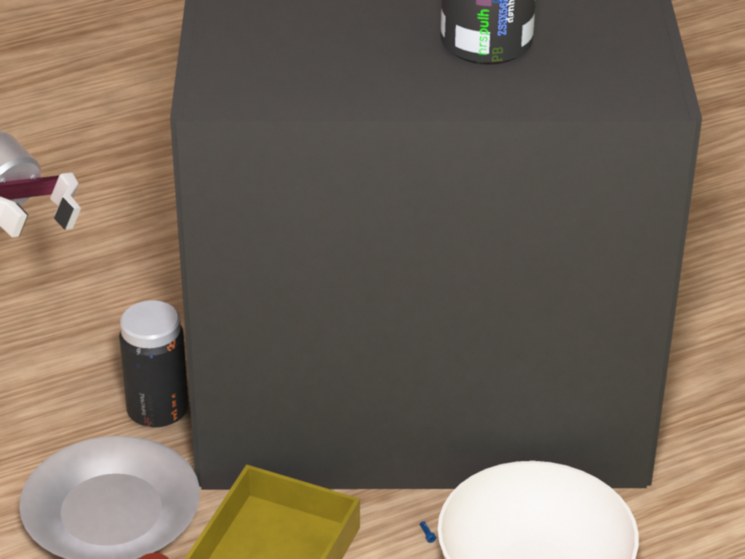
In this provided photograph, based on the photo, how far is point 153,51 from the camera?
2.357 m

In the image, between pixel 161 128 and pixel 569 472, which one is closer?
pixel 569 472

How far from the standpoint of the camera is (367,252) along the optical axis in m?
1.592

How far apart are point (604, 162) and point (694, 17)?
3.116 feet

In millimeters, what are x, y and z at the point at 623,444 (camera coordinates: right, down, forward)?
(229, 150, 1733)

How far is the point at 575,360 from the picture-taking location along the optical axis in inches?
65.72

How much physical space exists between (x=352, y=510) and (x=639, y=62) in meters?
0.466

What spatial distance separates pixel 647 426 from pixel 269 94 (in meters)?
0.472

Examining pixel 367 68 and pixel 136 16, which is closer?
pixel 367 68

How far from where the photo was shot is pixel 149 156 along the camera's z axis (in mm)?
2180

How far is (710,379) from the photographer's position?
1888mm

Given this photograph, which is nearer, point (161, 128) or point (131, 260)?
point (131, 260)

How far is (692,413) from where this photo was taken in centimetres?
184.9

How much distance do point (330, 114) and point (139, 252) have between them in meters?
0.576

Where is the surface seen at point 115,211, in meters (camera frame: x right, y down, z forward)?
(-0.283, -0.075, 2.098)

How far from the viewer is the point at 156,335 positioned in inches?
69.08

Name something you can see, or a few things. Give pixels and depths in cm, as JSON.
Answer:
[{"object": "bolt", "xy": [428, 533], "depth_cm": 171.2}]

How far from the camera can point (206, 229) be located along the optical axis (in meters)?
1.575
